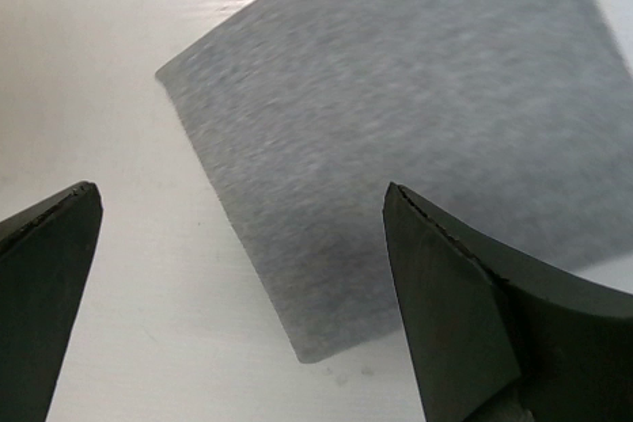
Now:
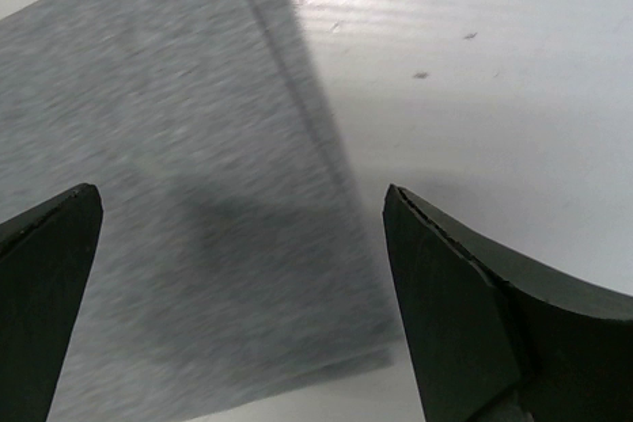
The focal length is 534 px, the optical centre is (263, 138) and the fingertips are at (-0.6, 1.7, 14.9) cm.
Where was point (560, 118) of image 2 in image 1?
out of view
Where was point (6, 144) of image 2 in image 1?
[318, 66]
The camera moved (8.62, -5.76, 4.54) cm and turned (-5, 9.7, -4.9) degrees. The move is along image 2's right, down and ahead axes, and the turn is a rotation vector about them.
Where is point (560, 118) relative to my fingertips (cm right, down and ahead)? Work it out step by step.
Same point in image 1: out of view, so can't triangulate
Depth by eye ~ 19.1 cm
Right of the camera = (x - centre x) * depth / focal length = (560 - 263) * 19.1 / 534 = 10.6 cm
Down from the camera = (y - centre y) * depth / focal length = (118 - 138) * 19.1 / 534 = -0.7 cm
From the fingertips = (right, down, depth) - fingertips = (10.6, -0.7, 19.1) - (-0.6, 1.7, 14.9) = (11.2, -2.4, 4.2) cm
If I closed now, would that point be between the fingertips? no
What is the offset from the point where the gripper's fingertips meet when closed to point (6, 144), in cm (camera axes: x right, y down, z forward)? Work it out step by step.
Same point in image 1: (318, 66)
Lens distortion: small
With the camera's turn undone = (318, 66) rotated by (5, -9.7, 4.9) degrees = (236, 19)
Disparity in x = 236 - 6 = 230 px
Pixels from centre = 236 - 263 = -27 px
Depth = (focal length * move right - pixels from centre * move ahead) / disparity = (534 * 8.62 - (-27) * 4.54) / 230 = (4603.08 - (-122.58)) / 230 = 4725.66 / 230 = 20.5 cm
Right of the camera = (x - centre x) * depth / focal length = (6 - 263) * 20.5 / 534 = -9.9 cm
Down from the camera = (y - centre y) * depth / focal length = (144 - 138) * 20.5 / 534 = 0.2 cm
From the fingertips = (right, down, depth) - fingertips = (-9.9, 0.2, 20.5) - (-0.6, 1.7, 14.9) = (-9.3, -1.5, 5.6) cm
If I closed now, would that point be between the fingertips? no
